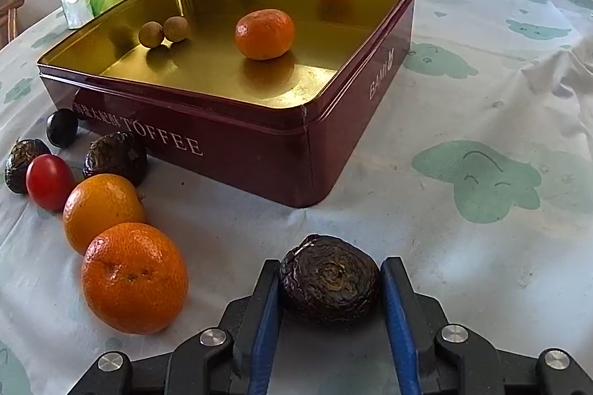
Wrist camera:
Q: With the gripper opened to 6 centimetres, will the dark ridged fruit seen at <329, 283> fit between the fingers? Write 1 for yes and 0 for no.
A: 1
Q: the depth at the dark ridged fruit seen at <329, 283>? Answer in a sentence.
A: The dark ridged fruit seen at <329, 283> appears at a camera distance of 106 millimetres.
